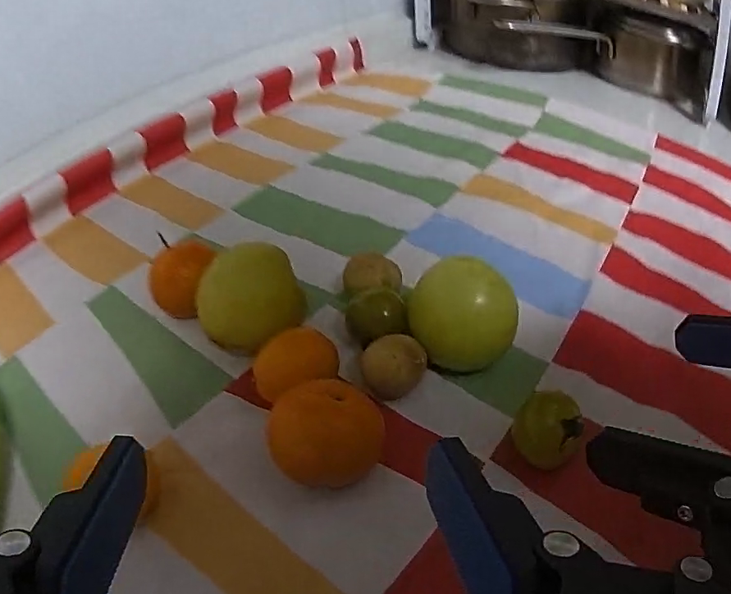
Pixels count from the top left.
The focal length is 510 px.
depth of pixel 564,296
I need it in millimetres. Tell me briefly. In camera coordinates, pixel 564,296 has a depth of 254 millimetres.
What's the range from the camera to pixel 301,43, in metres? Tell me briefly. Pixel 301,43 lies at roughly 0.487 metres from the camera.
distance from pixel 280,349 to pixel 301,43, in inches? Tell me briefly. The 3D distance between pixel 280,349 and pixel 301,43 comes to 16.2 inches.
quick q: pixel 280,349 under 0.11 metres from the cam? No
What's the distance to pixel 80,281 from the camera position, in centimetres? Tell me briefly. The distance from the camera to pixel 80,281 is 27.5 centimetres.
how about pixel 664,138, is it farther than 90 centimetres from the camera No
